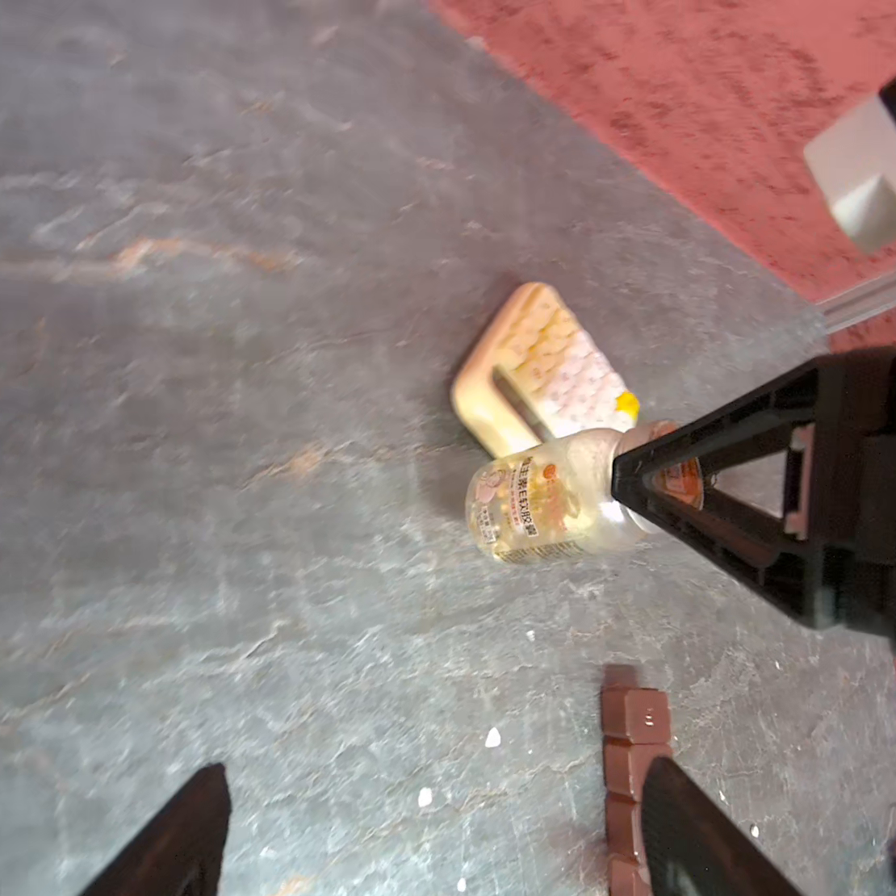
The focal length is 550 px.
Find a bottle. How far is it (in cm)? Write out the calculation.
Location: (546, 512)
Opposite edges: (566, 437), (585, 554)
Span in pixels = sqrt((585 - 566)^2 + (554 - 437)^2) = 119 px
Real span: about 4.9 cm
Distance from the camera = focal length * real span / span in pixels = 550 * 4.9 / 119 = 22.6 cm
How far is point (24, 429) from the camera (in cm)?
20.5
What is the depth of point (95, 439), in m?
0.218
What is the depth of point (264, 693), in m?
0.232
